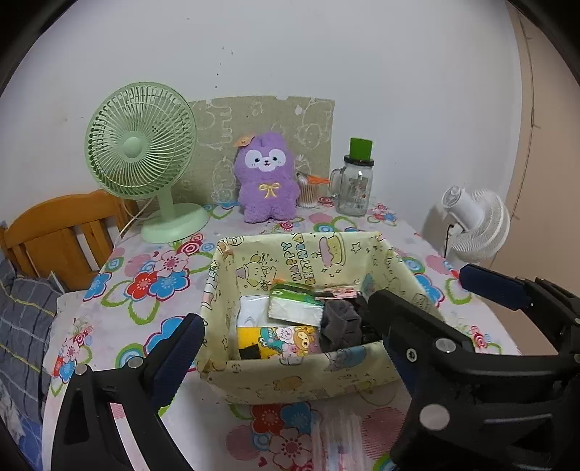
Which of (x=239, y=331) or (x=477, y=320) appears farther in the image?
(x=477, y=320)

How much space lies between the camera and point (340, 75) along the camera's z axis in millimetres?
439

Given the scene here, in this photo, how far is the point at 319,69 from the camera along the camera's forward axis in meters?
0.423

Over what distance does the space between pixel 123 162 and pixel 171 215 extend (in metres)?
0.192

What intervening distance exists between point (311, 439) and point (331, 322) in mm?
117

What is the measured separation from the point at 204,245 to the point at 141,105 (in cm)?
28.9

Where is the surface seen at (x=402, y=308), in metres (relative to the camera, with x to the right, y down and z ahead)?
(0.043, 0.021, 0.078)

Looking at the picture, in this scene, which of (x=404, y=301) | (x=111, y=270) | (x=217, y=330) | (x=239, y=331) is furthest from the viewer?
(x=111, y=270)

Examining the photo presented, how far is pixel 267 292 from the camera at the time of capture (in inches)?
11.12

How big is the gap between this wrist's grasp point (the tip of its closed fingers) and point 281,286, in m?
0.110

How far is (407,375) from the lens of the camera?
0.063 meters

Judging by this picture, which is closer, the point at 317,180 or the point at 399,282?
the point at 399,282

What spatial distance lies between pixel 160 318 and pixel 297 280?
19.7cm

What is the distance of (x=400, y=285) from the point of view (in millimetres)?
208

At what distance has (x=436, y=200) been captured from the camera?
72.4 centimetres

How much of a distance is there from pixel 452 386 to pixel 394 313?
4.5cm

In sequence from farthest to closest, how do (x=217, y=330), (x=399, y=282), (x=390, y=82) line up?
(x=390, y=82)
(x=399, y=282)
(x=217, y=330)

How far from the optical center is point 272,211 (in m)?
0.475

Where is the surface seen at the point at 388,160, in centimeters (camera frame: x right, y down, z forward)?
(29.8, -28.8, 60.5)

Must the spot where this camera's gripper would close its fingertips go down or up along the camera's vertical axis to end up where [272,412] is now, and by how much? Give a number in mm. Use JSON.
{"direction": "down", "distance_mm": 119}

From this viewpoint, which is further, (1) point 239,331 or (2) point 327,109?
(2) point 327,109

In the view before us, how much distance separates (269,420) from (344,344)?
0.105 m

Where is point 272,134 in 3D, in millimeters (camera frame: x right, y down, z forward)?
(-49, -290, 491)

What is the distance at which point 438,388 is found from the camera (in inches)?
1.60

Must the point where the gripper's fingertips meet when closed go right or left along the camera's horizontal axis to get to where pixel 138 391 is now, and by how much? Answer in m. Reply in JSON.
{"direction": "left", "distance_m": 0.051}

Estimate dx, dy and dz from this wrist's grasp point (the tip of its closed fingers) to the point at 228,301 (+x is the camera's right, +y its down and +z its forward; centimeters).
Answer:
(-6.6, 1.6, 9.4)

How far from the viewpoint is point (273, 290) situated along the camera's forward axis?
223 millimetres
